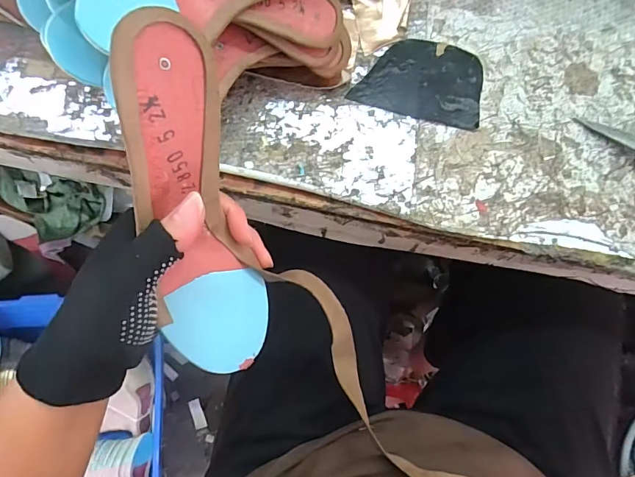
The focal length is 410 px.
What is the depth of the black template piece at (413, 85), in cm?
36.8
